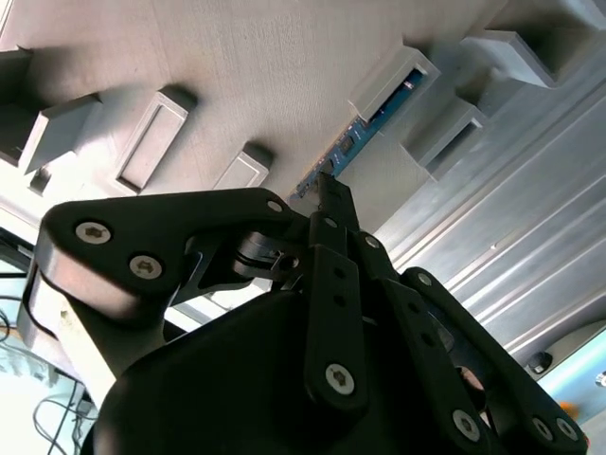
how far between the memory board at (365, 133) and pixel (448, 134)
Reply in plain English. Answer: Between the memory board at (365, 133) and pixel (448, 134), the distance is 37 millimeters.
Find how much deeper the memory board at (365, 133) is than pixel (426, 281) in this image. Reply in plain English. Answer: Behind pixel (426, 281), at a greater camera distance, sits the memory board at (365, 133), by 47 millimeters.
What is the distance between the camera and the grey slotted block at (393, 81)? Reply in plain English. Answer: Looking through the camera, the grey slotted block at (393, 81) is about 157 millimeters away.
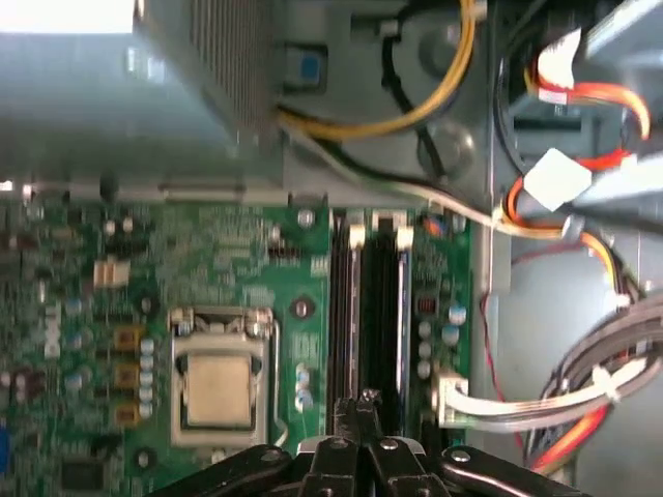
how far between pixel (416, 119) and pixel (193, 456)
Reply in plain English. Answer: Between pixel (416, 119) and pixel (193, 456), the distance is 184 millimeters.
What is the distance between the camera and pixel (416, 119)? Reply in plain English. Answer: Looking through the camera, pixel (416, 119) is about 157 millimeters away.
